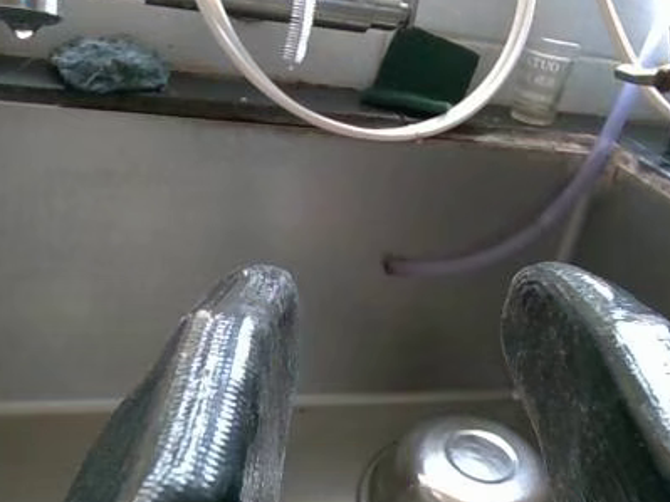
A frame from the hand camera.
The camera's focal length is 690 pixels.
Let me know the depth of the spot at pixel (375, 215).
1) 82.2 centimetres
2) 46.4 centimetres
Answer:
2) 46.4 centimetres
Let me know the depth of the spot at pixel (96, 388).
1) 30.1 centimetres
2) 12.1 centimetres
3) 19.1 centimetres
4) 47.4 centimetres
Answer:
4) 47.4 centimetres
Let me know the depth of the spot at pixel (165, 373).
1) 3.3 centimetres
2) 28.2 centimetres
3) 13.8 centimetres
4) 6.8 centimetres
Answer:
4) 6.8 centimetres
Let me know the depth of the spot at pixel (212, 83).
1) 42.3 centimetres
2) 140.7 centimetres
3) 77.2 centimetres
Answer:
1) 42.3 centimetres
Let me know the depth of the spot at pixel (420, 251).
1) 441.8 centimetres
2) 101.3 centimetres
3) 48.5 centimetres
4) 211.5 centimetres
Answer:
3) 48.5 centimetres
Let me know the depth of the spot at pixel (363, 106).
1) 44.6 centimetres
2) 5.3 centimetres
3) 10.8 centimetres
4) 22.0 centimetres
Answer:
1) 44.6 centimetres
